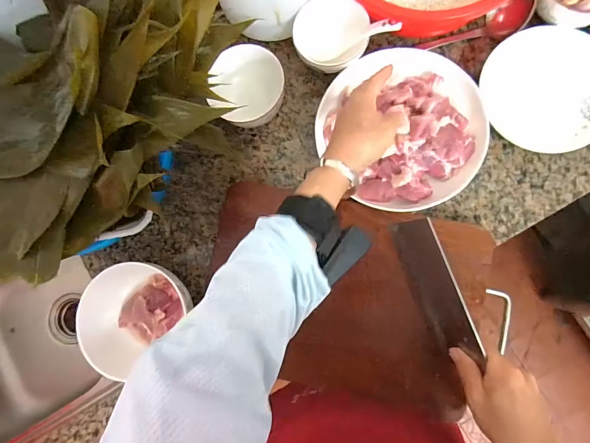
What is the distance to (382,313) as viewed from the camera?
45.7cm

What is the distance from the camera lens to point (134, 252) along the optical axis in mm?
523

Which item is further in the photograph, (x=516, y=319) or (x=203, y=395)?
(x=516, y=319)

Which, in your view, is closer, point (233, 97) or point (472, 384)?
point (472, 384)

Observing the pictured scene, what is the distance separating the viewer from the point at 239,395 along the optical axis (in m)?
0.216

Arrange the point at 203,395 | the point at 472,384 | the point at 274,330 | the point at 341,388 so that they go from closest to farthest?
the point at 203,395
the point at 274,330
the point at 472,384
the point at 341,388

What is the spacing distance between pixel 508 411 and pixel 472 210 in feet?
0.840

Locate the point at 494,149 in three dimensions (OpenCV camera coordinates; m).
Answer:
(0.282, -0.102, 0.475)

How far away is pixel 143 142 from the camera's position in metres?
0.311

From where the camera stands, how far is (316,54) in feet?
1.621

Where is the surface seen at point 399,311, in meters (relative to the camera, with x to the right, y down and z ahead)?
(0.141, 0.121, 0.451)

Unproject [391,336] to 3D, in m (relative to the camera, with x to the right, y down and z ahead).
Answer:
(0.129, 0.154, 0.447)

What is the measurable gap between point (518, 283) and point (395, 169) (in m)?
0.976

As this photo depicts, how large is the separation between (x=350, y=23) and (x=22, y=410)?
0.916 meters

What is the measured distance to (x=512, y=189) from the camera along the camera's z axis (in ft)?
1.540

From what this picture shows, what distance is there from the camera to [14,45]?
43.0 cm

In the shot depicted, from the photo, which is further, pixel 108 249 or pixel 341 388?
pixel 108 249

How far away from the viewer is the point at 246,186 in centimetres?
51.7

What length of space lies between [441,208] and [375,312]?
17.6cm

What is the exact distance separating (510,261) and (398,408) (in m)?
0.963

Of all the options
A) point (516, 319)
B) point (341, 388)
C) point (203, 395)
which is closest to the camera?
point (203, 395)

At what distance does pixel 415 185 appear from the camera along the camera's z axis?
1.445 ft

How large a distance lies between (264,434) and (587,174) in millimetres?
525
